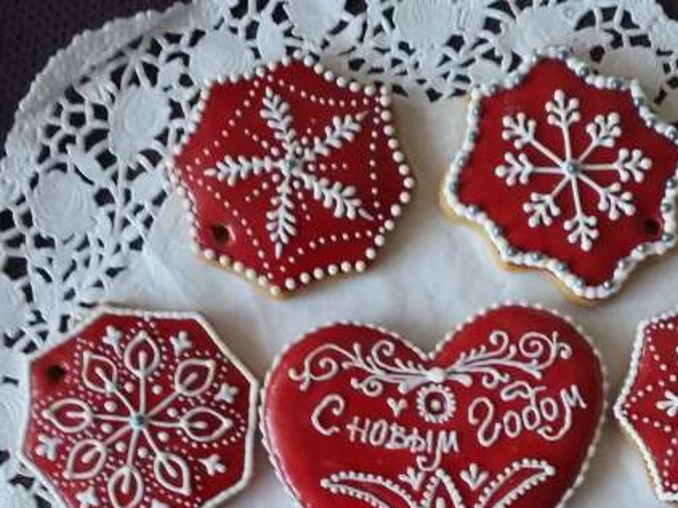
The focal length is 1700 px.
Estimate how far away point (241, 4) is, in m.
0.517
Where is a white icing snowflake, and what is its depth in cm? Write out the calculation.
Pixel: (135, 423)
Edge pixels: (98, 505), (172, 338)
Apparent size = √((172 − 98)² + (505 − 338)²) = 183 px
True size ≈ 5.2 cm
Distance from the camera = focal length × true size / apparent size = 1700 × 5.2 / 183 = 48.3 cm
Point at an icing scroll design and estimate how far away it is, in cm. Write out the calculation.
Pixel: (419, 375)
Edge pixels: (290, 372), (569, 356)
Apparent size = √((569 − 290)² + (372 − 356)²) = 279 px
True size ≈ 8.1 cm
Distance from the camera = focal length × true size / apparent size = 1700 × 8.1 / 279 = 49.4 cm
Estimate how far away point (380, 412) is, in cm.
49.0
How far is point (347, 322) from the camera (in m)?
0.498
